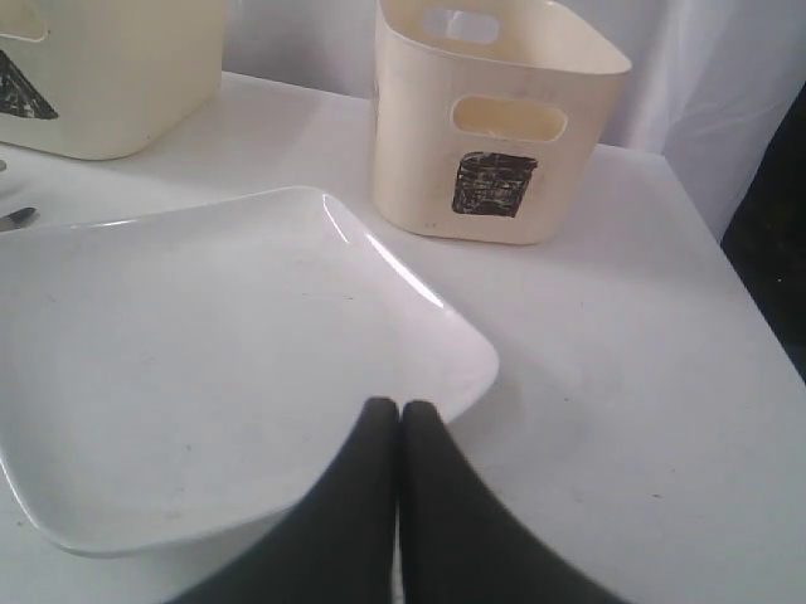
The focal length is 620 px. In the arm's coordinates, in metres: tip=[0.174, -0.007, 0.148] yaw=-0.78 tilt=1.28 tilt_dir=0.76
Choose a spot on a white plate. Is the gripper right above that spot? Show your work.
White plate: at (189, 340)
Going straight down, the gripper lands: below the picture
Error right in the picture ≈ -0.106 m
Error up in the picture ≈ 0.193 m
Picture right, in the arm's axes = (cos(yaw), sin(yaw)) = (cos(-0.78), sin(-0.78)) = (0.711, -0.703)
Picture up, in the arm's axes = (-sin(yaw), cos(yaw)) = (0.703, 0.711)
Move = error right × picture right + error up × picture up = -0.106 × (0.711, -0.703) + 0.193 × (0.703, 0.711) = (0.060, 0.212) m
Target = tip + move = (0.174, -0.007) + (0.060, 0.212) = (0.234, 0.205) m
Length of the move = √(0.060² + 0.212²) = 0.220 m
Lined up (within 0.02 m)? 0.220 ≥ 0.02, so no
